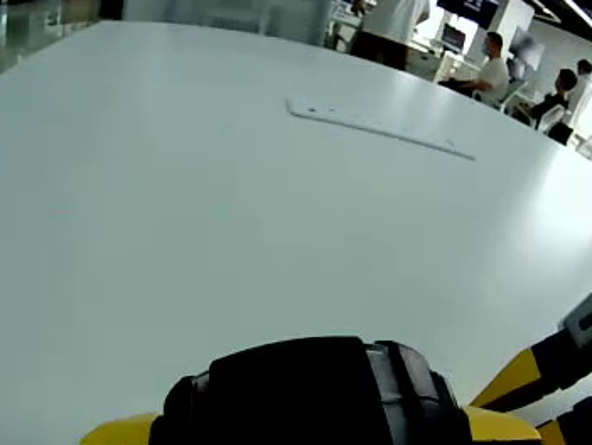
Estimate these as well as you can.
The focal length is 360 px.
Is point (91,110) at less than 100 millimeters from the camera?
no
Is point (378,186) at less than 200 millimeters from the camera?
no
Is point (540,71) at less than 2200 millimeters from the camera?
no
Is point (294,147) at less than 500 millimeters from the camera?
yes
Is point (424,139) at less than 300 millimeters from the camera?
no
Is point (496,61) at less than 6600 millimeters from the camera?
yes
